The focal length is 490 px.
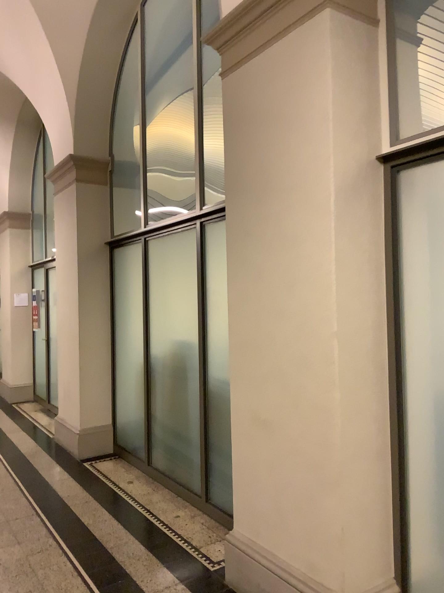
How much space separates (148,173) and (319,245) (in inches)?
103

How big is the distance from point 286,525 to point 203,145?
258cm

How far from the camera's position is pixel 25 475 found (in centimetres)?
438

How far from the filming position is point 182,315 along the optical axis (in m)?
3.93

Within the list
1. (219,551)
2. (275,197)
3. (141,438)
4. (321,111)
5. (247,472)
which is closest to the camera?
(321,111)

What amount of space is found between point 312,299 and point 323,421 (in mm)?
541

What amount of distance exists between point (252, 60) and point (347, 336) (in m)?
1.50

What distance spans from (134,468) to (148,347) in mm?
1139

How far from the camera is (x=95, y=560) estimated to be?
9.69 ft

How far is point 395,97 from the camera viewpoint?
228 centimetres

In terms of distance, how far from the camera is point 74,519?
352cm

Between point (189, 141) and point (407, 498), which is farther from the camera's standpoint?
point (189, 141)

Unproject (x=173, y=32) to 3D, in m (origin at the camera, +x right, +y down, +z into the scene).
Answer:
(-0.39, -2.10, 4.03)

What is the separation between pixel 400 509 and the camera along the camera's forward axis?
7.21 ft

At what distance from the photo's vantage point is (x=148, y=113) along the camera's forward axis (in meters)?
4.40

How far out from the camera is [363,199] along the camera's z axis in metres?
2.22

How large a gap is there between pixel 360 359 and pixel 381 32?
1474 millimetres

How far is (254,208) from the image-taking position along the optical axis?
2.54 m

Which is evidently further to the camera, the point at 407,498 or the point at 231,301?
the point at 231,301

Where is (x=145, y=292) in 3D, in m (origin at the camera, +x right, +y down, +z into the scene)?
(-0.67, 0.02, 4.40)

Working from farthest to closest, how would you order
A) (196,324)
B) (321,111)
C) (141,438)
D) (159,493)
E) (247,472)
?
(141,438)
(159,493)
(196,324)
(247,472)
(321,111)

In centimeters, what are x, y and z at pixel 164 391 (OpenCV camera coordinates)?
(-49, 88, 426)

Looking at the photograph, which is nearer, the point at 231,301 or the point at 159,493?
the point at 231,301
